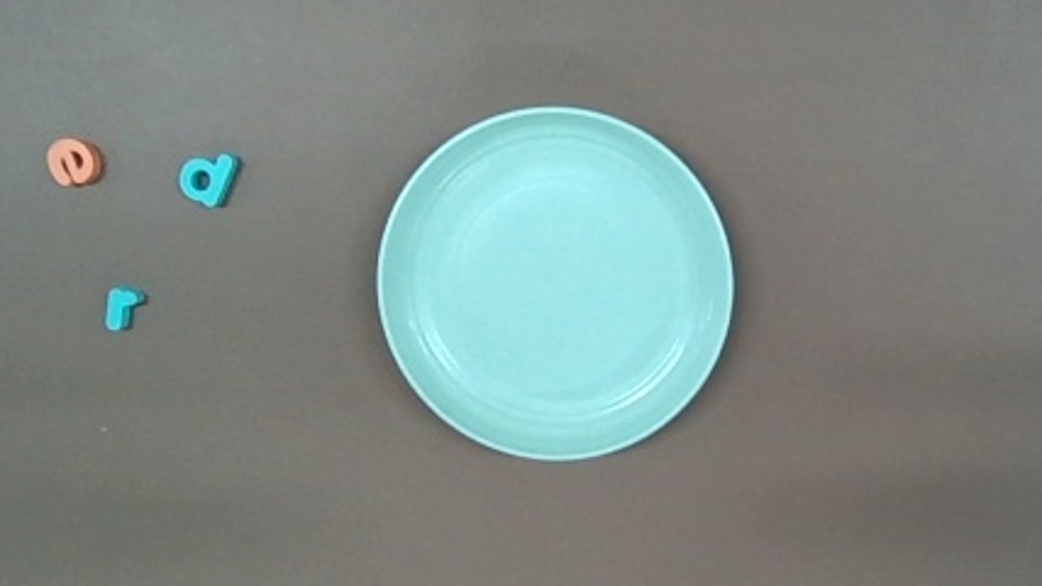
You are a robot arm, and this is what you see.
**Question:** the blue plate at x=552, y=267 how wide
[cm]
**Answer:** The blue plate at x=552, y=267: about 19.7 cm.

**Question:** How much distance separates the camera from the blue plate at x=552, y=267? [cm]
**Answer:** Depth: 54.7 cm.

